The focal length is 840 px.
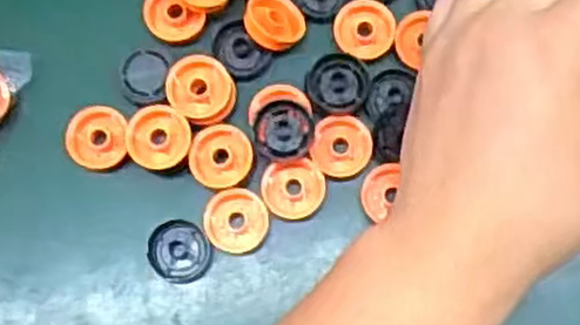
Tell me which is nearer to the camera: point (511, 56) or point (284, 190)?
point (511, 56)

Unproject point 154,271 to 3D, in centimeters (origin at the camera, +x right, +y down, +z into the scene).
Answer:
(-5.5, 4.5, 34.9)

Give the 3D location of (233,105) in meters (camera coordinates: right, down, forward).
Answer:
(-0.023, -0.024, 0.355)

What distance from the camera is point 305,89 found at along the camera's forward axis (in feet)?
1.172

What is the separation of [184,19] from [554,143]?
0.558 feet

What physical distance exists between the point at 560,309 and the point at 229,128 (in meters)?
0.157

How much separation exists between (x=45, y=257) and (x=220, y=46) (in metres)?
0.114

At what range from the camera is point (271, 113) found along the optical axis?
0.350 metres

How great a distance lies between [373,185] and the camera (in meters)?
0.344

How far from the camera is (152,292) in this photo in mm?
348

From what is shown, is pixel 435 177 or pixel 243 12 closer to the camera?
pixel 435 177

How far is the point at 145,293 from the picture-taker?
0.347 metres

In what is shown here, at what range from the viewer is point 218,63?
353 mm

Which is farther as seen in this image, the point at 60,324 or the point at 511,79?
the point at 60,324

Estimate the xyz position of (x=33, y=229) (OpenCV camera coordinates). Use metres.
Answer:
(-0.105, 0.028, 0.354)

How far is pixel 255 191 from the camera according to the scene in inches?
13.74

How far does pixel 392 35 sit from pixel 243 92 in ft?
0.222

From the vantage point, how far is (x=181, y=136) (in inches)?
13.71

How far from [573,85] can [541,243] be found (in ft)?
0.178

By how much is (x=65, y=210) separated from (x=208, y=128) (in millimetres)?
68

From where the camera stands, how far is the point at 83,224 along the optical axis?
0.353 meters
